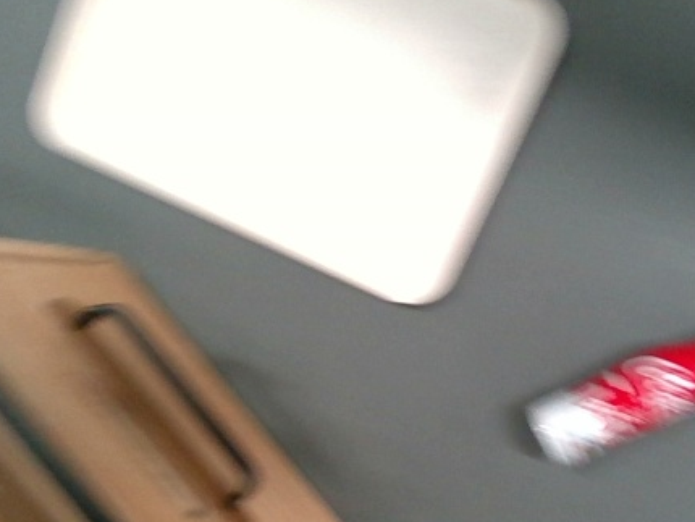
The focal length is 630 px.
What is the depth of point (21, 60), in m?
0.525
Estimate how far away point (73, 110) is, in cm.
52.6
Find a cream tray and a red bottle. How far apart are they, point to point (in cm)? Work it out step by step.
Cream tray: at (304, 122), depth ~ 51.2 cm
Red bottle: at (650, 390), depth ~ 49.6 cm
Gap across the image ~ 35.6 cm
Depth gap = 51.2 - 49.6 = 1.6 cm
Distance = sqrt(gap across the image**2 + depth gap**2) = sqrt(35.6**2 + 1.6**2) = 35.6 cm
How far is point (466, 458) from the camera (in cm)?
53.3
